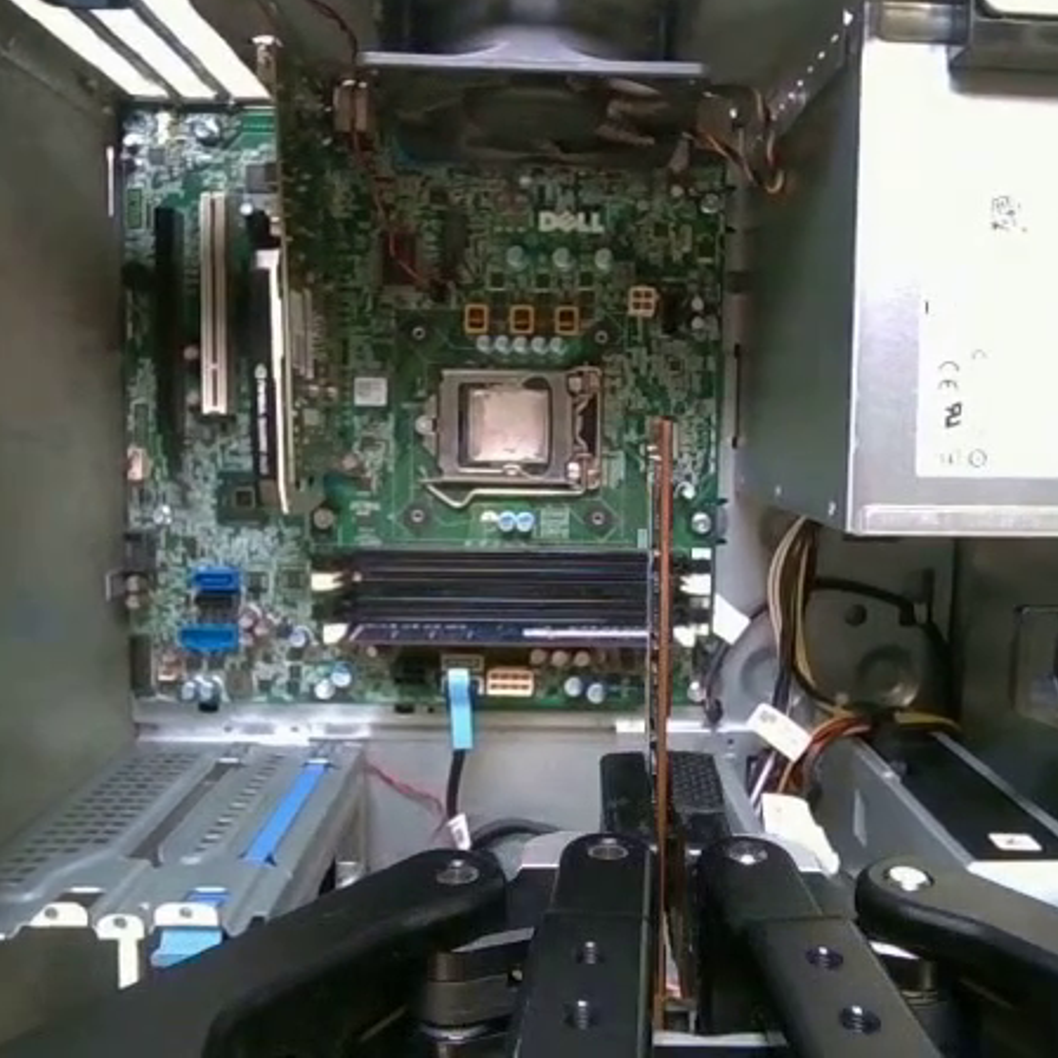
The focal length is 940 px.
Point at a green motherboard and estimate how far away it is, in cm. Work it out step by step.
Position in the image: (480, 331)
Edges: (129, 393), (719, 397)
Apparent span = sqrt((719 - 129)^2 + (397 - 393)^2) = 590 px
True span: about 24.3 cm
Depth = focal length * true span / apparent span = 940 * 24.3 / 590 = 38.7 cm
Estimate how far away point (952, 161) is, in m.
0.24
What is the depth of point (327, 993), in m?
0.09
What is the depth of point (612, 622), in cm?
38.2
